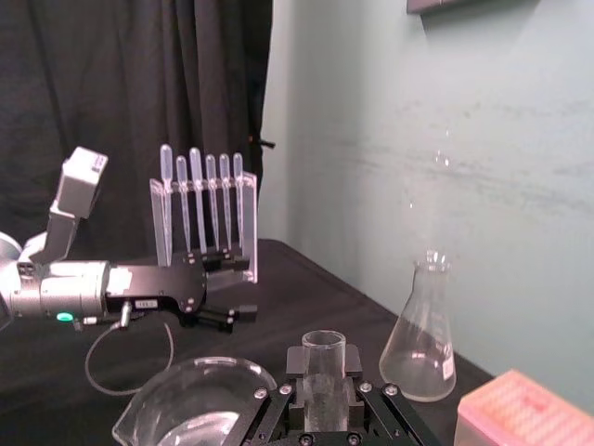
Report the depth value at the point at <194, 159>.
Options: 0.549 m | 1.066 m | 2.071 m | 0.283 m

0.549 m

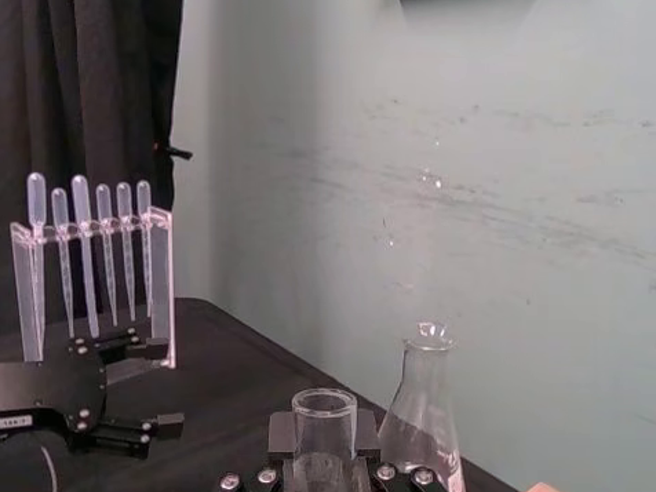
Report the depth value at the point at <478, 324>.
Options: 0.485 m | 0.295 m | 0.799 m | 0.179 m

0.799 m

